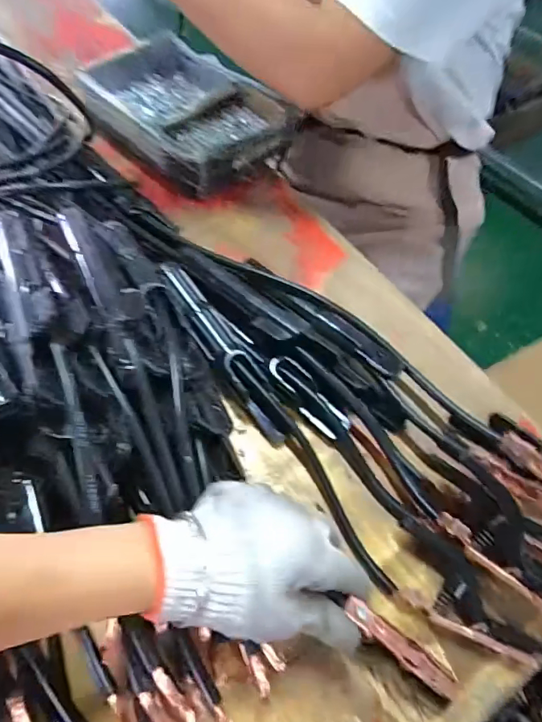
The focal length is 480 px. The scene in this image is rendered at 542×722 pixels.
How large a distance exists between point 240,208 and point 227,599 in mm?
442

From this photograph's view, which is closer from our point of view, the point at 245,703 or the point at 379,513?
the point at 245,703

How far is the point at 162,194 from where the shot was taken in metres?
0.56

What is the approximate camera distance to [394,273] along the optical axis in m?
0.73

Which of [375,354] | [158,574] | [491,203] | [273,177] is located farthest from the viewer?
[491,203]

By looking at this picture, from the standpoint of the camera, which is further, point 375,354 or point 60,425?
point 375,354

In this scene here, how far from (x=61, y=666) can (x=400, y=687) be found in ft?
0.75

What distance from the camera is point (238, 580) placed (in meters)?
0.26

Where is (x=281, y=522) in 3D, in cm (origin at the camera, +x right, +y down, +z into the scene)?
(0.6, 9.6, 28.2)

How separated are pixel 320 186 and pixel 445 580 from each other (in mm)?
593

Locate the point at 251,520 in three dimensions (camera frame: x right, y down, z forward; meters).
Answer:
(-0.011, 0.093, 0.277)

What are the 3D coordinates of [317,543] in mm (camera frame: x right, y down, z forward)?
(27, 107, 278)

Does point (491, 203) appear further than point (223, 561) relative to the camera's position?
Yes

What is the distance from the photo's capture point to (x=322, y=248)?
0.54 metres

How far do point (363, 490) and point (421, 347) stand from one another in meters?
0.17

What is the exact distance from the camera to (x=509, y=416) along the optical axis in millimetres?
424

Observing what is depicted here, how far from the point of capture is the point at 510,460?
382 mm

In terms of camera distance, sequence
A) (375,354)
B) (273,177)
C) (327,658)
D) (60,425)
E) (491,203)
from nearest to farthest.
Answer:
(60,425)
(327,658)
(375,354)
(273,177)
(491,203)

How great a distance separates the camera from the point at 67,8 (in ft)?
2.78

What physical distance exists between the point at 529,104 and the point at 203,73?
2011mm

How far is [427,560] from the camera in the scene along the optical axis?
365 mm

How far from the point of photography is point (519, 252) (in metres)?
1.86

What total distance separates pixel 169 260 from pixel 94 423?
0.20 metres
